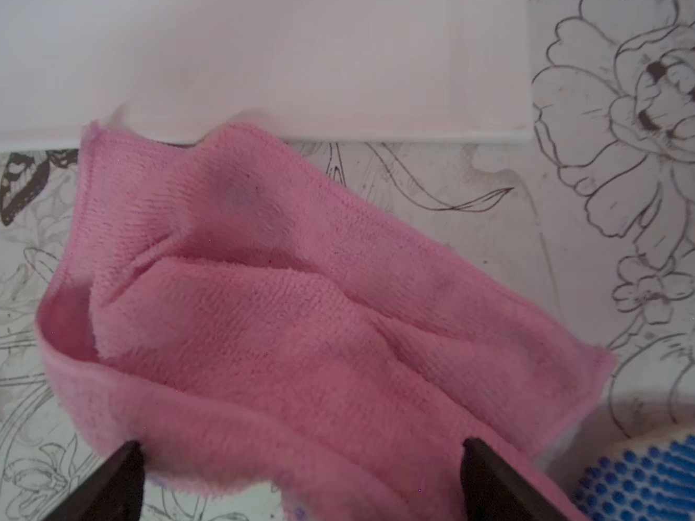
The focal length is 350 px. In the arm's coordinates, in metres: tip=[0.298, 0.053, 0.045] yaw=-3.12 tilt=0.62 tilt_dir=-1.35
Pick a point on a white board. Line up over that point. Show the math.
White board: at (325, 47)
Where the gripper would land: (303, 463)
Error right in the picture: about 0.004 m
Error up in the picture: about 0.142 m
Picture right, in the arm's axes = (cos(yaw), sin(yaw)) = (cos(-3.12), sin(-3.12)) = (-1.000, -0.022)
Picture up, in the arm's axes = (-sin(yaw), cos(yaw)) = (0.022, -1.000)
Move = error right * picture right + error up * picture up = 0.004 * (-1.000, -0.022) + 0.142 * (0.022, -1.000) = (-0.001, -0.142) m
New position = tip + move = (0.298, 0.053) + (-0.001, -0.142) = (0.297, -0.089) m
Distance to move = sqrt((-0.001)^2 + (-0.142)^2) = 0.142 m
Lined up before the move (within 0.02 m)? 0.142 >= 0.02, so no
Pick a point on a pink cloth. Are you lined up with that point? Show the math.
Pink cloth: at (265, 334)
Where the gripper would land: (303, 463)
Error right in the picture: about -0.014 m
Error up in the picture: about 0.031 m
Picture right, in the arm's axes = (cos(yaw), sin(yaw)) = (cos(-3.12), sin(-3.12)) = (-1.000, -0.022)
Picture up, in the arm's axes = (-sin(yaw), cos(yaw)) = (0.022, -1.000)
Move = error right * picture right + error up * picture up = -0.014 * (-1.000, -0.022) + 0.031 * (0.022, -1.000) = (0.015, -0.031) m
New position = tip + move = (0.298, 0.053) + (0.015, -0.031) = (0.313, 0.022) m
Distance to move = sqrt(0.015^2 + (-0.031)^2) = 0.034 m
Lined up (within 0.02 m)? 0.034 >= 0.02, so no
